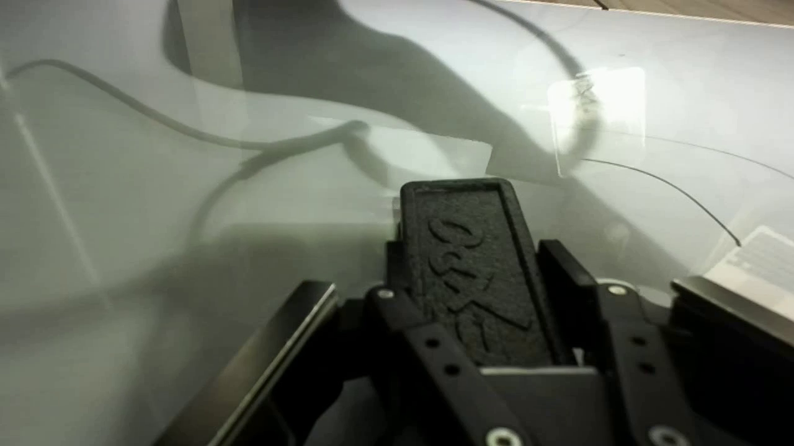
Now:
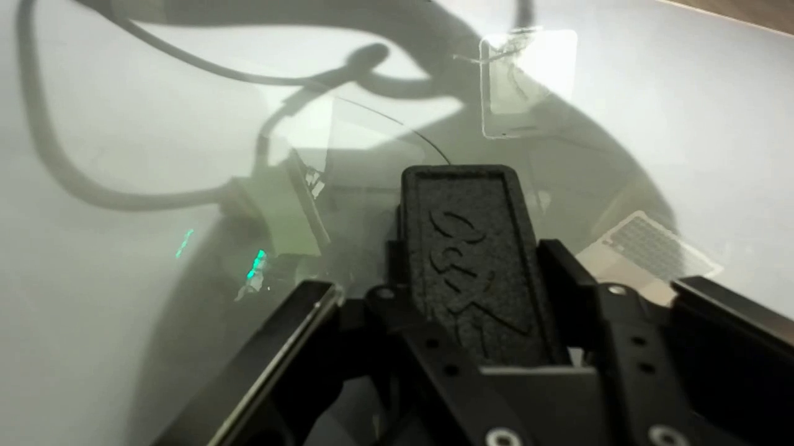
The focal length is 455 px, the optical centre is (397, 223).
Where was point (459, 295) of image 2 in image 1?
moved
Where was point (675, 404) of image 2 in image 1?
on the gripper
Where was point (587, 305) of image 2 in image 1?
on the gripper
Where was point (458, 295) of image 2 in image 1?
moved
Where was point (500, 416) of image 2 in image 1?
on the gripper
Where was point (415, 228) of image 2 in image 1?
moved
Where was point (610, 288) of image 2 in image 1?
on the gripper
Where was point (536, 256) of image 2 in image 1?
on the gripper
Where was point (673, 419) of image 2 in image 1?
on the gripper
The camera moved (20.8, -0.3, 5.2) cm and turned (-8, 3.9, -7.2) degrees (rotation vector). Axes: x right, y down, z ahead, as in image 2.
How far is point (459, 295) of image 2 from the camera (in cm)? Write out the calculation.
In image 1: it moved, so can't triangulate
Depth by eye ≈ 14.6 cm
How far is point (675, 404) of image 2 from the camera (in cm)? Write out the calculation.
In image 1: it moves with the camera, so can't triangulate
Depth by eye ≈ 7.6 cm
